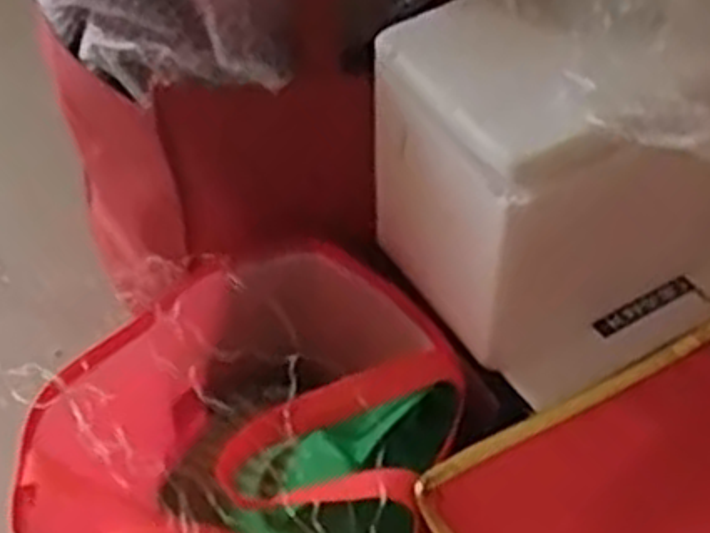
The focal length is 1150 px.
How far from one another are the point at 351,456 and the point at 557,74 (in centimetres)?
25.6

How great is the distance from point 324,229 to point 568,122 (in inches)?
8.22

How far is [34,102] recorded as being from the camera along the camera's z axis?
1621 mm

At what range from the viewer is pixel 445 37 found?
0.645 metres

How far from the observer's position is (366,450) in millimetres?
690

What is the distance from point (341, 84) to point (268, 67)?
47mm

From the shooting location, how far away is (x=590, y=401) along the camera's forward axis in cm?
68.6

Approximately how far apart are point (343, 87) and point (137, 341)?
20.8 cm

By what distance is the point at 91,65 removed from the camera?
73.7 cm

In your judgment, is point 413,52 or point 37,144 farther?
point 37,144

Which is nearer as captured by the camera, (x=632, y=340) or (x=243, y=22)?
(x=243, y=22)

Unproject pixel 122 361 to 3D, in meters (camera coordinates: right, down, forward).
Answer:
(-0.149, 0.061, 0.731)

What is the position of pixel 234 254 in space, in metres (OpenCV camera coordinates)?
(-0.078, -0.007, 0.747)

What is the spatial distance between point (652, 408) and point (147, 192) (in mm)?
368

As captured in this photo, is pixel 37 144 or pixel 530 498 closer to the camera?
pixel 530 498

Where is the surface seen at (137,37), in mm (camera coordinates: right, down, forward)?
(-129, -135, 688)

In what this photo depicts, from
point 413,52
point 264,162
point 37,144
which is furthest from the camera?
point 37,144

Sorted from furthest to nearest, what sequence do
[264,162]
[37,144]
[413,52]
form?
1. [37,144]
2. [264,162]
3. [413,52]

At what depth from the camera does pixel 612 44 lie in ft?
1.959

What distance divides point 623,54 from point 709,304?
0.216m

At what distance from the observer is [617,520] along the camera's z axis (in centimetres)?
64.5

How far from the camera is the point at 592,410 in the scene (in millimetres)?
682

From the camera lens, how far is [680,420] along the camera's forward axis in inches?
26.64
